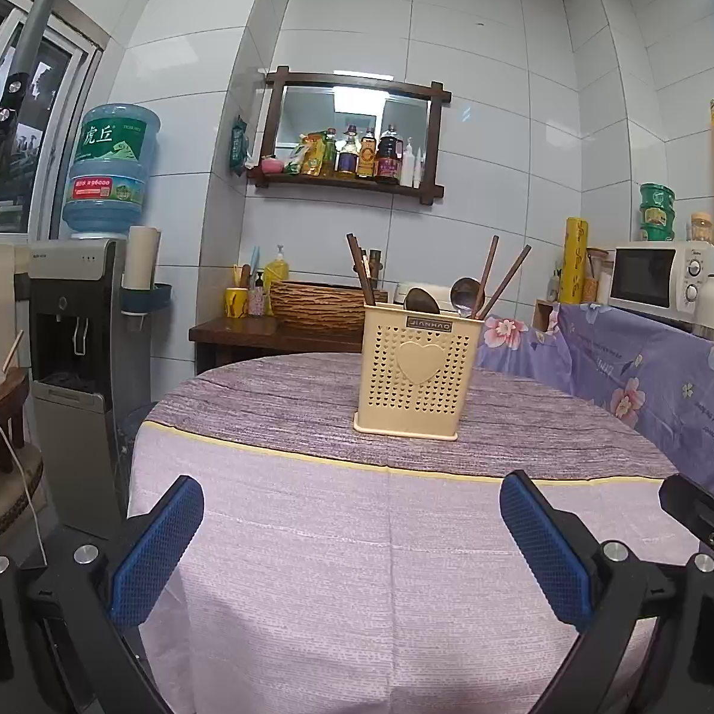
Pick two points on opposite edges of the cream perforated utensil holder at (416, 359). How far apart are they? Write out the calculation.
Actual size ≈ 13.0 cm
Opposite edges: (361, 366), (469, 377)
Size in the image = √((469 − 361)² + (377 − 366)²) = 109 px
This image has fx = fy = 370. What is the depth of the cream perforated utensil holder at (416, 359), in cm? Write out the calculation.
Depth = focal length × actual size / size in the image = 370 × 13.0 / 109 = 44.1 cm
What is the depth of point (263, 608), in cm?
18.1
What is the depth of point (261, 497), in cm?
29.4
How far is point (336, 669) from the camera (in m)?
0.145
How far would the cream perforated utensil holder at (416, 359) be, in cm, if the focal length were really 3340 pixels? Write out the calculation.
Depth = focal length × actual size / size in the image = 3340 × 13.0 / 109 = 398.3 cm
